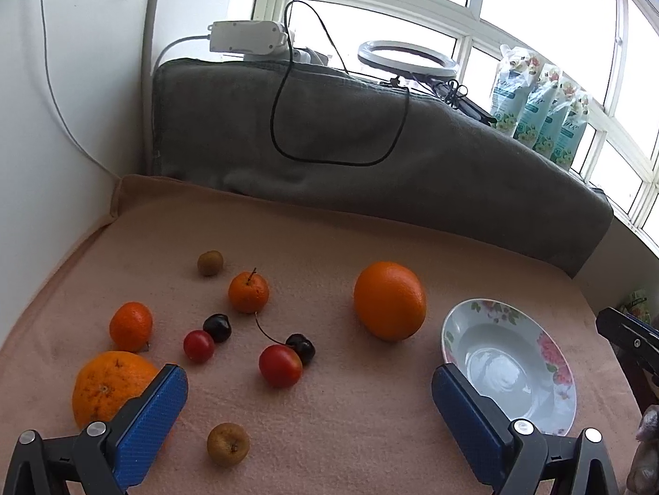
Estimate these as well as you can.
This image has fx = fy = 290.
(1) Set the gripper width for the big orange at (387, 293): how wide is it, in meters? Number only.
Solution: 0.065
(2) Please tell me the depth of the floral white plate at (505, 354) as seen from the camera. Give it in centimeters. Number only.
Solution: 25.8
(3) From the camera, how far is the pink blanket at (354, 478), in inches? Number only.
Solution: 6.4
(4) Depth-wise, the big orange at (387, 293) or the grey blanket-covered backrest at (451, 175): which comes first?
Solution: big orange
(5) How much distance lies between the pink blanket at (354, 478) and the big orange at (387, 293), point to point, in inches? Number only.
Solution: 5.9
